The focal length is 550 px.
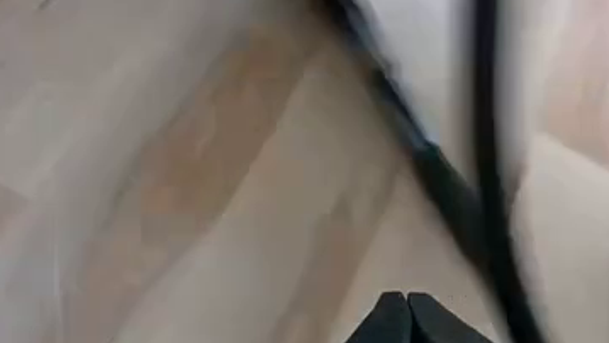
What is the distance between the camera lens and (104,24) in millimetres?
187

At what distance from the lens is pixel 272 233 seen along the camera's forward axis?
0.164 meters

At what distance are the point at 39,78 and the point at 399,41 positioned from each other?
0.124 m

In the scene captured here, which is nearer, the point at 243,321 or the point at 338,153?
the point at 243,321

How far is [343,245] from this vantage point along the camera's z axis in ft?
0.548

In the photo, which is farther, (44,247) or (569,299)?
(569,299)

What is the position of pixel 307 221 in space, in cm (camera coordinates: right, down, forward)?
(0.1, 1.5, 16.8)

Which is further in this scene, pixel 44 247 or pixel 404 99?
pixel 404 99

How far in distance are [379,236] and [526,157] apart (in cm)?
7.3

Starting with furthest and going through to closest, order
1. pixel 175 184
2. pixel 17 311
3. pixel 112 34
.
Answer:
pixel 112 34, pixel 175 184, pixel 17 311

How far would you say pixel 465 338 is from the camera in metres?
0.079

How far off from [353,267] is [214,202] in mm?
45

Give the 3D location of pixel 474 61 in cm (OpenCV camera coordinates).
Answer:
(6.8, -4.4, 22.0)

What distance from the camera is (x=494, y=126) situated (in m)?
0.206

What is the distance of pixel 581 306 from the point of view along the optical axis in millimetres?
175

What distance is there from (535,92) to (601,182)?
0.045m

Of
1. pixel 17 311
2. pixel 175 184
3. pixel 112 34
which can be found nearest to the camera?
pixel 17 311

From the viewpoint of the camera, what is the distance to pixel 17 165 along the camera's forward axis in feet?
0.516

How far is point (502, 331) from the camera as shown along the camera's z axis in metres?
0.164

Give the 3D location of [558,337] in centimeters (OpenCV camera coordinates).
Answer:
(8.3, 5.4, 16.8)

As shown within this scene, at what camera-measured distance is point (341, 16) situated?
8.43 inches

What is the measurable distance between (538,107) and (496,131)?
0.087ft

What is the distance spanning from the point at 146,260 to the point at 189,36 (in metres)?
0.080
